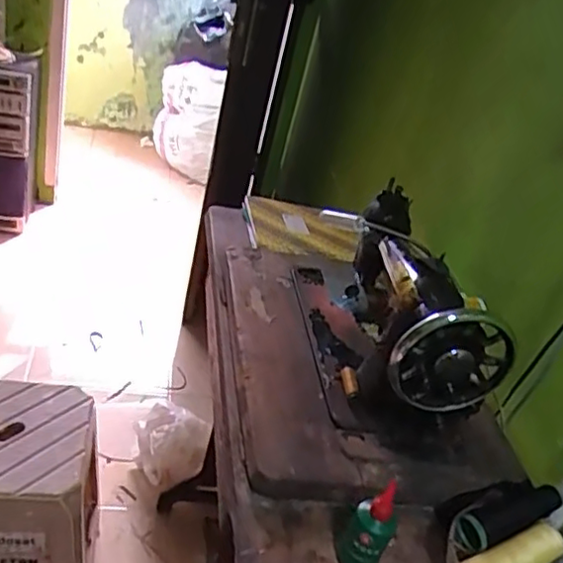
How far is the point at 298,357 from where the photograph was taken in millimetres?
887

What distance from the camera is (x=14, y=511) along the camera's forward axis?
1033 mm

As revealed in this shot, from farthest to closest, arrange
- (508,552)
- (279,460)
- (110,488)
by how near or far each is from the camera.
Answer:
(110,488) → (279,460) → (508,552)

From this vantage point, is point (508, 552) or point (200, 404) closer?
point (508, 552)

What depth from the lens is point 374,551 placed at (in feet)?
2.099

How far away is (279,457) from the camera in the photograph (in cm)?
74.3

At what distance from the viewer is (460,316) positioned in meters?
0.697

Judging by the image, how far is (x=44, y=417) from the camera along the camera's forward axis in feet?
3.811

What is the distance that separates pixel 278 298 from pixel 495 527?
1.577 ft

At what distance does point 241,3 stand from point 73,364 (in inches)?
46.12

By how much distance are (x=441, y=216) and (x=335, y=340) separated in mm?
597

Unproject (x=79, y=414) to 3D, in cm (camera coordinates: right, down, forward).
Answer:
(-37.9, 24.9, 118.9)

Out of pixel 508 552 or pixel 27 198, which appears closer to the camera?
pixel 508 552

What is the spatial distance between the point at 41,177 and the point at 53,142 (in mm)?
157

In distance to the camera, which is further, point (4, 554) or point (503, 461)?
point (4, 554)

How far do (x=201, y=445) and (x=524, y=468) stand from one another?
929 mm

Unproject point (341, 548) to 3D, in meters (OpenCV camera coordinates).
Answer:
(0.061, 0.273, 0.658)

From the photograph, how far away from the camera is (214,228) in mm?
1235

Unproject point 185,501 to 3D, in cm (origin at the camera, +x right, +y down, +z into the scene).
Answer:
(-23.1, 52.8, 153.3)

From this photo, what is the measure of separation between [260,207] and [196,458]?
2.284 ft

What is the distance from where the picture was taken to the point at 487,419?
898 millimetres

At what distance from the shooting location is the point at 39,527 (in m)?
1.063

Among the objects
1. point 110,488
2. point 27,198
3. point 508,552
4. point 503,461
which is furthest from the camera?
point 27,198
